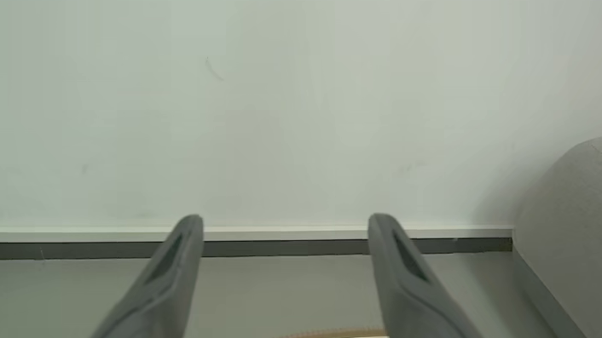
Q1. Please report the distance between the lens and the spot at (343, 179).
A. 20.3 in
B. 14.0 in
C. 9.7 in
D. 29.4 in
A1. D

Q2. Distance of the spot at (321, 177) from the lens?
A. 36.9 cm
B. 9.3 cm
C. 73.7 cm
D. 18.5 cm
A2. C

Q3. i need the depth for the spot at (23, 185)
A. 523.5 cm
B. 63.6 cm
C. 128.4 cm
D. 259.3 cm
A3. B

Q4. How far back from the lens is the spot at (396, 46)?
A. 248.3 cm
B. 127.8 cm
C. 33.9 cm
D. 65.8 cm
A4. D

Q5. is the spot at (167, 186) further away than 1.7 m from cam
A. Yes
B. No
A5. B

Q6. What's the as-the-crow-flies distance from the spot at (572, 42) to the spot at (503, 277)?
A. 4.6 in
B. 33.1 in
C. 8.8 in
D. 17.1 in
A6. D

